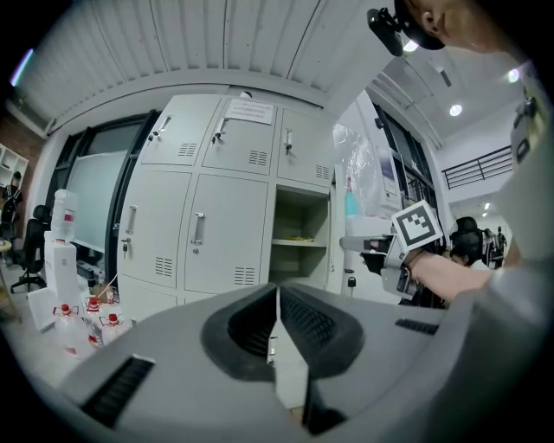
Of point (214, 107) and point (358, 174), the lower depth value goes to point (214, 107).
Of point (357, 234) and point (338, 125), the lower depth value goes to point (357, 234).
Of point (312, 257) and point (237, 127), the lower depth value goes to point (237, 127).
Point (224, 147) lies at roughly 46.8cm from the camera.
